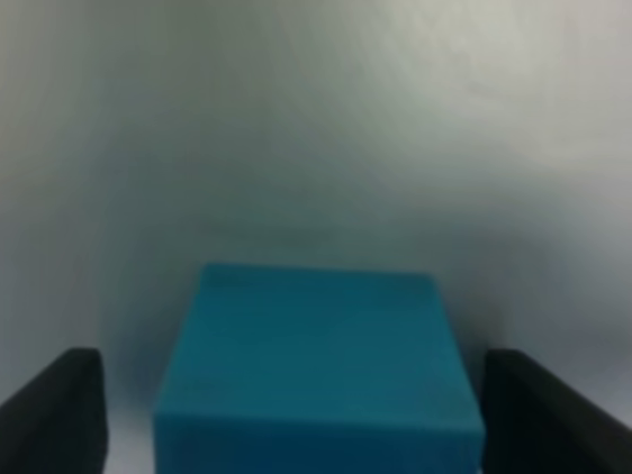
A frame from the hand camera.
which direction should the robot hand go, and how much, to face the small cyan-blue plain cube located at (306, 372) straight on Adjust 0 mm right and 17 mm up.
